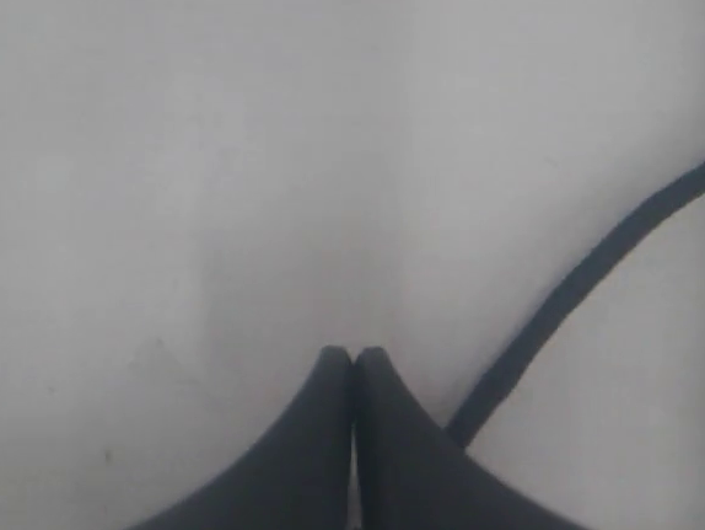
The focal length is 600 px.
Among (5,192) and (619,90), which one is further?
(619,90)

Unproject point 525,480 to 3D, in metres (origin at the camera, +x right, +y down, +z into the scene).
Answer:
(0.047, 0.059, 0.169)

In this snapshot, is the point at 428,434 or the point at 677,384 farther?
the point at 677,384

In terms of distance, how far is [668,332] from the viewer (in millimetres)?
174

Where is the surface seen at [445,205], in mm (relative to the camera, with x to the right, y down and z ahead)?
(25, -16, 162)

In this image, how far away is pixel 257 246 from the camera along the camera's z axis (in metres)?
0.15

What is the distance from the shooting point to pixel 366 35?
156 mm

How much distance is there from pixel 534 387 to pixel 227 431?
83mm

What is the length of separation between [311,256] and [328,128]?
3.4cm

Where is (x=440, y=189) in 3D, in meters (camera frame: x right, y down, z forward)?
(0.024, -0.020, 0.161)

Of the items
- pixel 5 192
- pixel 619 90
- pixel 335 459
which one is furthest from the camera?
pixel 619 90

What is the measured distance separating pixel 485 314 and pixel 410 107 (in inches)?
2.33

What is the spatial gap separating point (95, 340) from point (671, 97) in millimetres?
167

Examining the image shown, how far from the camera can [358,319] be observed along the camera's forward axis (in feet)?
0.52

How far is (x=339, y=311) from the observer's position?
15.9 centimetres

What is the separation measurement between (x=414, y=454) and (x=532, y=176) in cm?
10.8

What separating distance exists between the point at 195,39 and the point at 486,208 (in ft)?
0.28

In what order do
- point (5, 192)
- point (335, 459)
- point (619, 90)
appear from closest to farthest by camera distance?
point (335, 459) → point (5, 192) → point (619, 90)

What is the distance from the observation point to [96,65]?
145 millimetres

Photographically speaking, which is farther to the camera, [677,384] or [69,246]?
[677,384]

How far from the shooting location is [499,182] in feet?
0.54

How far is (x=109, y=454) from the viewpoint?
14.8cm

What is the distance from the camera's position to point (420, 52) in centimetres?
15.8
